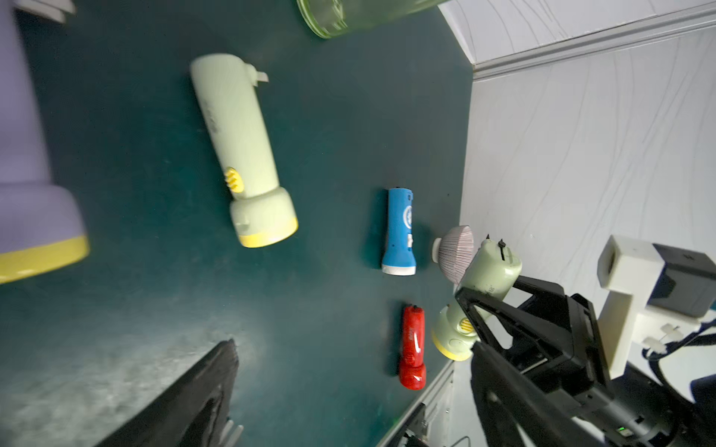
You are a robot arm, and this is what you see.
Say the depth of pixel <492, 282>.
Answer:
21.8 centimeters
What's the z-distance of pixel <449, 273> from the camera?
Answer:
48.3 centimeters
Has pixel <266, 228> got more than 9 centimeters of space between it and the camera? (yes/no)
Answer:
yes
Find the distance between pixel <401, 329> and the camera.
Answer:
44.3 centimeters
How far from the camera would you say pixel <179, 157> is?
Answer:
17.1 centimeters
